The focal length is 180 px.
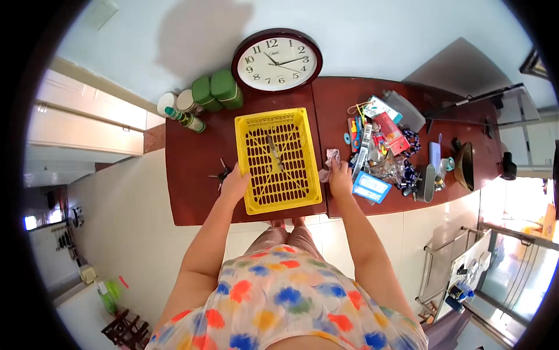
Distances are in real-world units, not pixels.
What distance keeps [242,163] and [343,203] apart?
1.067 feet

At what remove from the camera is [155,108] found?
50.0 centimetres

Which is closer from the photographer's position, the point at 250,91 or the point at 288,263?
the point at 288,263

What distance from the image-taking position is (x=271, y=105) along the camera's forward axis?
0.638 meters

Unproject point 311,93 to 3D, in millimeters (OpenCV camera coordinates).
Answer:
(58, -333, 629)

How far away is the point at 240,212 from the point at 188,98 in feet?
1.547

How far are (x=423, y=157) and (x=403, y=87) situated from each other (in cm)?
34.0

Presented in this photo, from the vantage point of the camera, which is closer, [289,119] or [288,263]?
[288,263]

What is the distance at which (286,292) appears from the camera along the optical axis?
9.84 inches

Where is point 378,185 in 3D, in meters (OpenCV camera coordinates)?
(0.306, 0.018, 0.614)

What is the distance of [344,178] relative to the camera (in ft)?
1.892

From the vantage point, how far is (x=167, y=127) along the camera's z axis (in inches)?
24.15

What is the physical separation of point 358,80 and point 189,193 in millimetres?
838

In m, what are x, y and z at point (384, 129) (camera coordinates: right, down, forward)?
(0.325, -0.188, 0.578)

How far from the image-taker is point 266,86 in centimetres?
58.0

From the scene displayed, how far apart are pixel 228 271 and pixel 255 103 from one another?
575mm

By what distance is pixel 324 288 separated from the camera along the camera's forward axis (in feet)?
0.873

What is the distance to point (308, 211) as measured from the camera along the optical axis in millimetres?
664

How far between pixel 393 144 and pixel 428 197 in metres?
0.307

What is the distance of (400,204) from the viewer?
675 mm
